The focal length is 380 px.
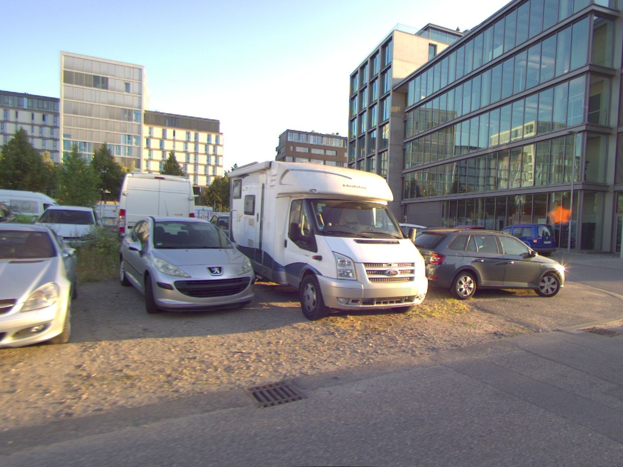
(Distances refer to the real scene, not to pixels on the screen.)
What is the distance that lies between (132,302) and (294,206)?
316cm

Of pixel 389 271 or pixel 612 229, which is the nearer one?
pixel 389 271

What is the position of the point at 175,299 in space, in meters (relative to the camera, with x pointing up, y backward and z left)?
(-0.94, -5.82, 2.01)

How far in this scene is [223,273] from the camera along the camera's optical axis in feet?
20.1

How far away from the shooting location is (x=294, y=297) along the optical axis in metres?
7.50

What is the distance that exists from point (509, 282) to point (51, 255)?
8.64 m

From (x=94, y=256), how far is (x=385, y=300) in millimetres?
7840

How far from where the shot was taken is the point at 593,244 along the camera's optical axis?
2354 centimetres

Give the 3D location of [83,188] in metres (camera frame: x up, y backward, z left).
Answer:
(3.89, -36.11, 20.47)

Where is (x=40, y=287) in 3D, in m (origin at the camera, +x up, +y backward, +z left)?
(-0.58, -4.51, 3.03)

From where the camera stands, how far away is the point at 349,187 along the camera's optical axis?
669cm

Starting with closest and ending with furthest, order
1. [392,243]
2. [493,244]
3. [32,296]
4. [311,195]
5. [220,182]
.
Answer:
[32,296] < [392,243] < [311,195] < [493,244] < [220,182]

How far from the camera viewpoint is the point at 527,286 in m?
9.64

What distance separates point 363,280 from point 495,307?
3.21 metres

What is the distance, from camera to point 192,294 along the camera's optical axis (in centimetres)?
599

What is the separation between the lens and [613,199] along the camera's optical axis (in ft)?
74.7

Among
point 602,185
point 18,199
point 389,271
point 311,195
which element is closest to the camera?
point 389,271

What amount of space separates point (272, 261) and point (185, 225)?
171 centimetres

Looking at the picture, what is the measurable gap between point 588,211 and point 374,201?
2409 cm

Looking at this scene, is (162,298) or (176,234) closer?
(162,298)

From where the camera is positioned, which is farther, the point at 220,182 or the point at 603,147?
the point at 220,182

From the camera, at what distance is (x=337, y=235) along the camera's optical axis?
5.93 metres

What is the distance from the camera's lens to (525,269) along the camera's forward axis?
8.60m
